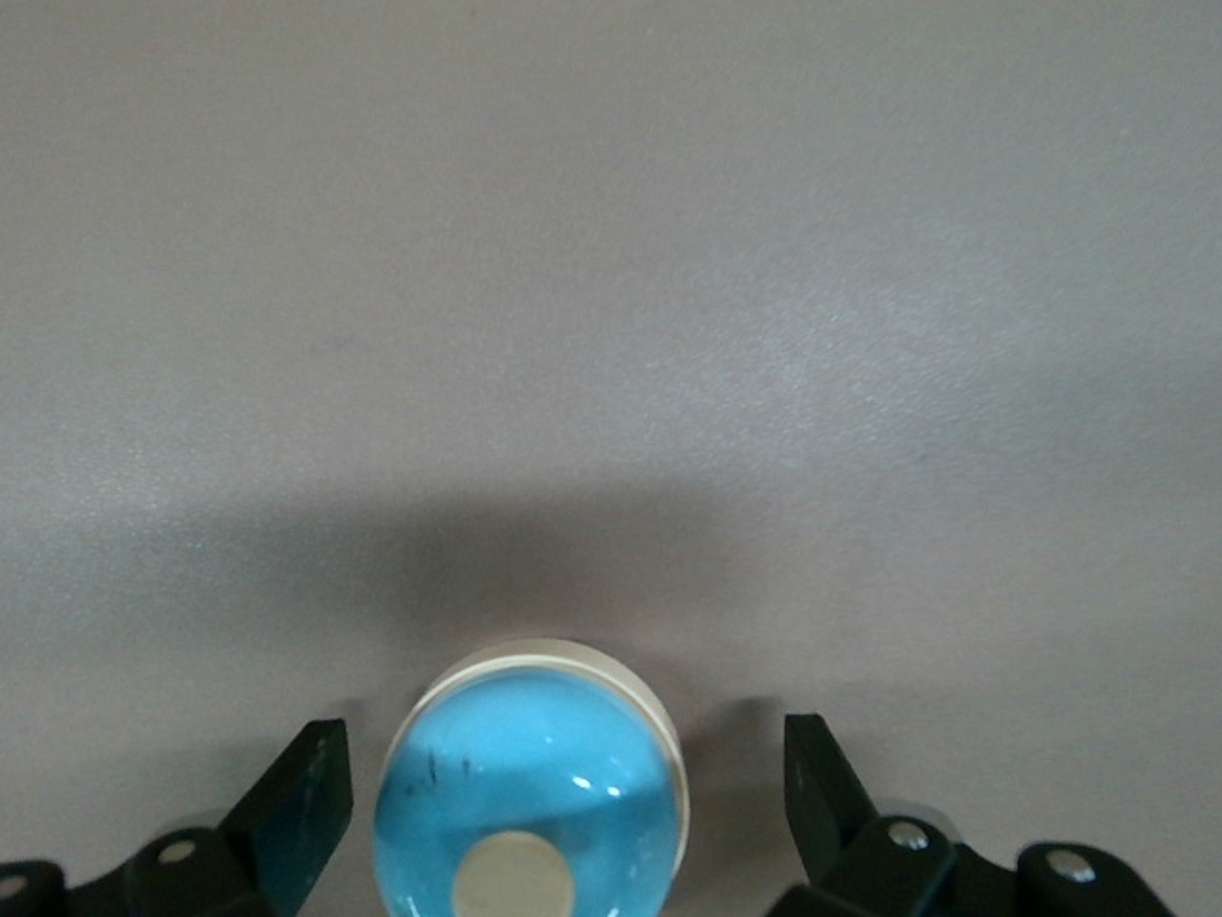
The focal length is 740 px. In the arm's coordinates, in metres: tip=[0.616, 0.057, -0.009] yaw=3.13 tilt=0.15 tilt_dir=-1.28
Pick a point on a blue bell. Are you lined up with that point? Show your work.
Blue bell: pixel (529, 791)
Where the gripper would land: (566, 730)
Error right in the image ≈ -0.002 m
Error up in the image ≈ 0.002 m
Image right, in the arm's axes = (cos(yaw), sin(yaw)) = (cos(3.13), sin(3.13)) = (-1.000, 0.012)
Image up, in the arm's axes = (-sin(yaw), cos(yaw)) = (-0.012, -1.000)
Move = error right × image right + error up × image up = -0.002 × (-1.000, 0.012) + 0.002 × (-0.012, -1.000) = (0.002, -0.002) m
New position = tip + move = (0.616, 0.057) + (0.002, -0.002) = (0.618, 0.055) m
Length of the move = √(0.002² + (-0.002)²) = 0.003 m
Lined up (within 0.02 m)? 0.003 < 0.02, so yes
